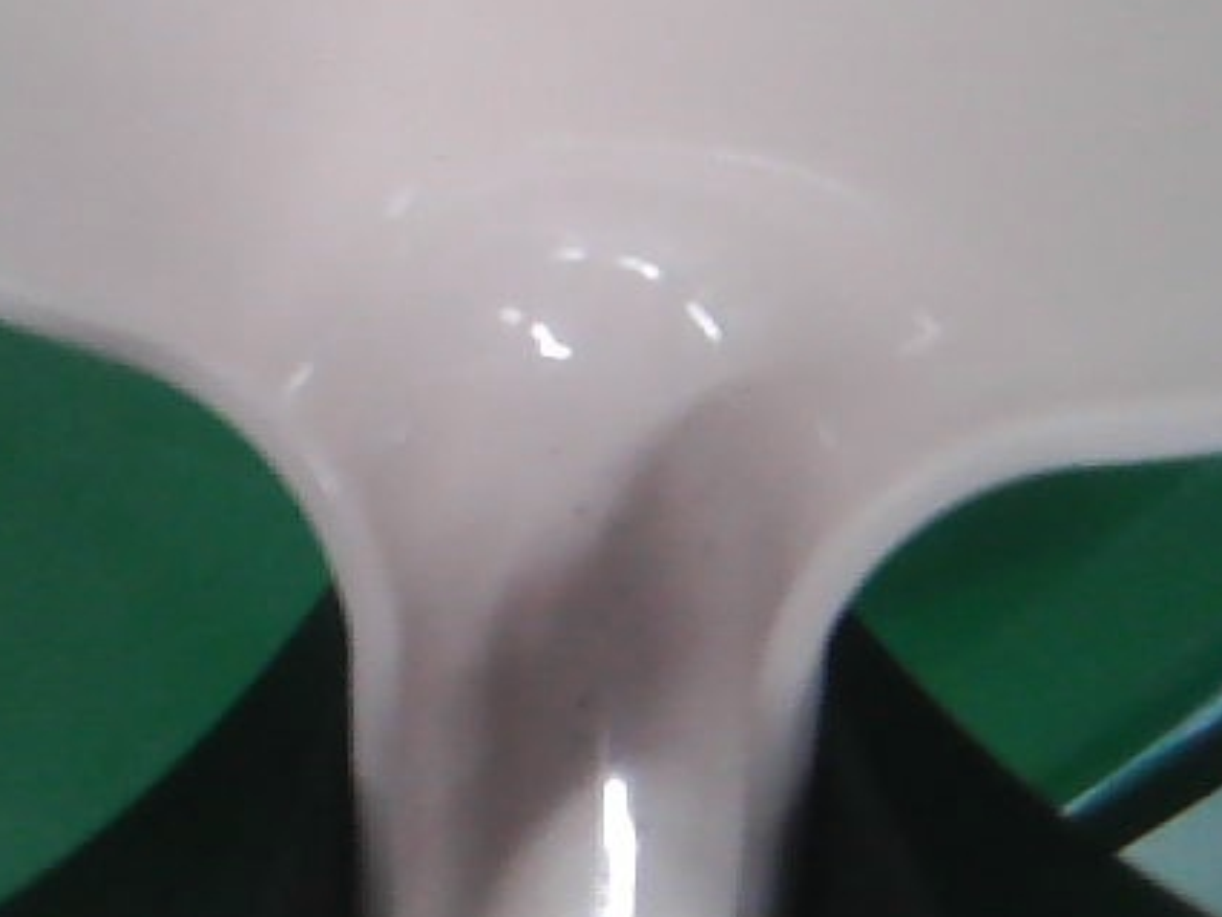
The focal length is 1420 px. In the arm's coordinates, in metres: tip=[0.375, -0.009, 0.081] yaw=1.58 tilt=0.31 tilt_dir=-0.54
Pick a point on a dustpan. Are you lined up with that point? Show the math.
Dustpan: at (559, 826)
Spot straight below the gripper: (580, 653)
Gap right in the image: about 0.001 m
Gap up in the image: about 0.007 m, after correcting for the viewing angle (in raw pixels, the point is below the landing spot)
Image right, in the arm's axes = (cos(yaw), sin(yaw)) = (cos(1.58), sin(1.58)) = (-0.009, 1.000)
Image up, in the arm's axes = (-sin(yaw), cos(yaw)) = (-1.000, -0.009)
Move = gap right * image right + gap up * image up = 0.001 * (-0.009, 1.000) + 0.007 * (-1.000, -0.009) = (-0.007, 0.001) m
Goal = tip + move = (0.375, -0.009) + (-0.007, 0.001) = (0.368, -0.008) m
Distance to move = sqrt((-0.007)^2 + 0.001^2) = 0.007 m
Lined up (within 0.02 m)? 0.007 < 0.02, so yes
